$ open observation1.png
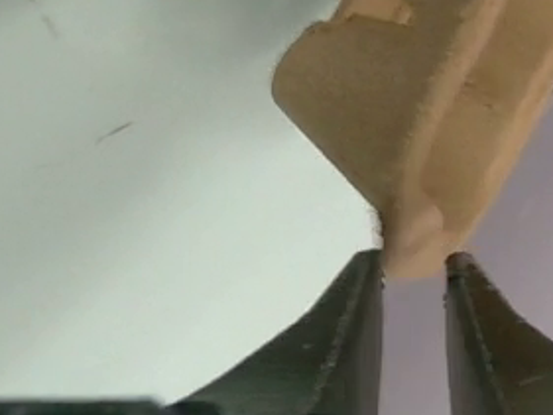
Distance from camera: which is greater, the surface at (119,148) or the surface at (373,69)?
surface at (119,148)

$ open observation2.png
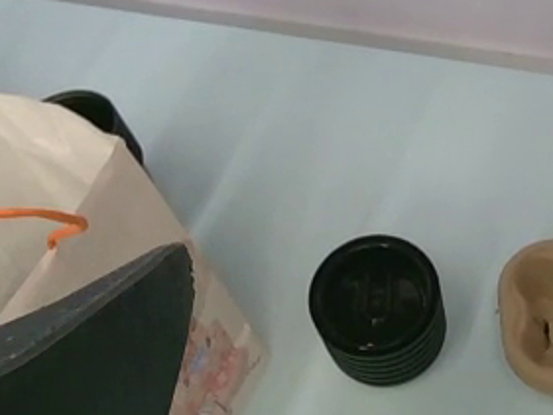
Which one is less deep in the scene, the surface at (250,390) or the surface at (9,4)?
surface at (250,390)

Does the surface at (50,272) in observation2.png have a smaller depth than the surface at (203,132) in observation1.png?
nope

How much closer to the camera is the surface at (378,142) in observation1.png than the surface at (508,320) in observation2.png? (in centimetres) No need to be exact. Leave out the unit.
34

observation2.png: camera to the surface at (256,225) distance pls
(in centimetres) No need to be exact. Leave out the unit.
68

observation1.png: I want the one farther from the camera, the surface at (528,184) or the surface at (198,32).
surface at (528,184)

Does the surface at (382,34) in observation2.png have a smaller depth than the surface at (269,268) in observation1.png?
nope

